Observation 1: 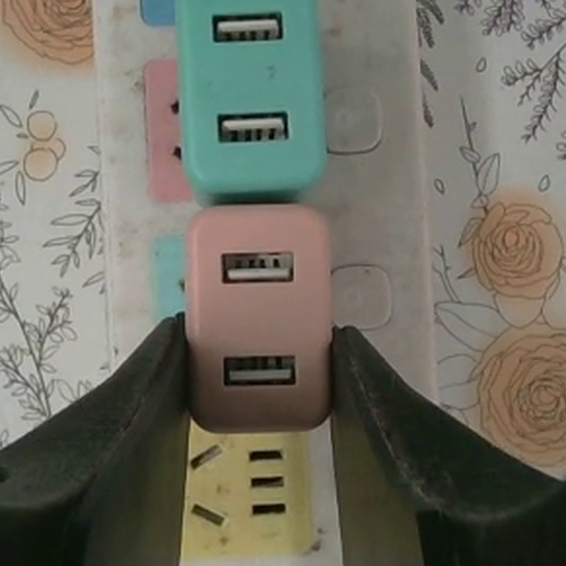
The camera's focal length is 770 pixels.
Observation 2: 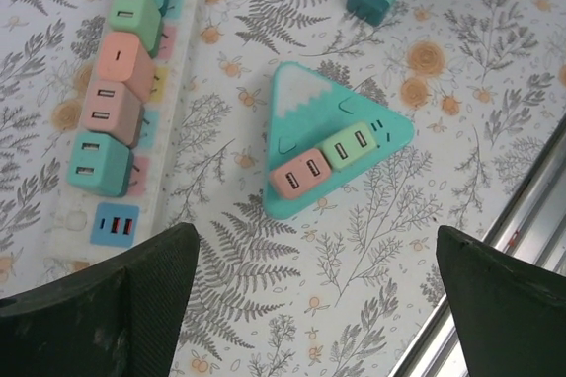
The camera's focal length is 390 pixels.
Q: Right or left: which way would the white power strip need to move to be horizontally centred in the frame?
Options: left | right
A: right
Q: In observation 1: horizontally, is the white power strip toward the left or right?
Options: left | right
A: right
